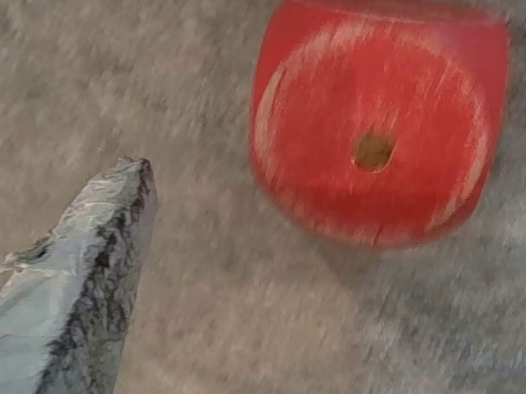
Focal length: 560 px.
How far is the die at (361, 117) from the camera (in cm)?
12.1
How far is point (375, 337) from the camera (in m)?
0.205
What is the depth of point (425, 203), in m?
0.122
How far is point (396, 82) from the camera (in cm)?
11.6
